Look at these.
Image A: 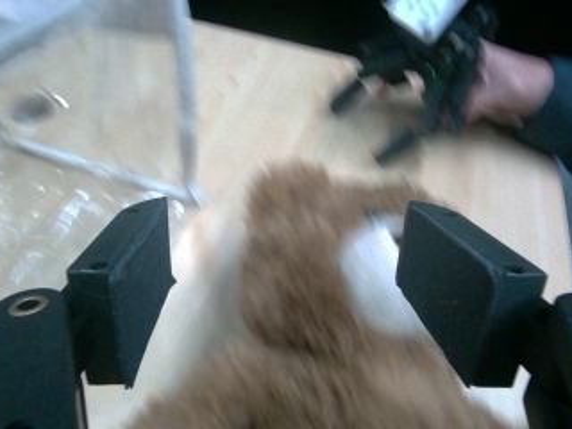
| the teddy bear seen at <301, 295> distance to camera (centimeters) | 17.2 |
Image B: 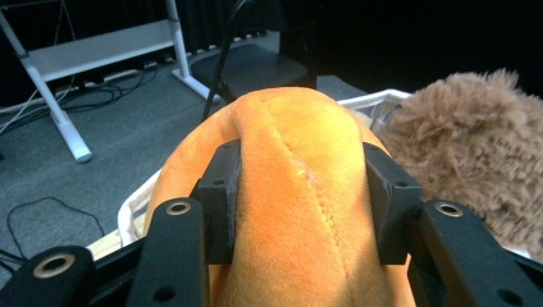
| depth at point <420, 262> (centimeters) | 7.0 |
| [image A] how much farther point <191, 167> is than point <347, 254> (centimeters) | 10.8 |
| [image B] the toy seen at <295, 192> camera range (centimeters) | 8.0 |
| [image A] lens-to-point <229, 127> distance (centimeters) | 38.9 |
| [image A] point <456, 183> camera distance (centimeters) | 37.3 |
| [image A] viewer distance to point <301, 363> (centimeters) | 16.6 |
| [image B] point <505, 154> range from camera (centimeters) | 14.8 |
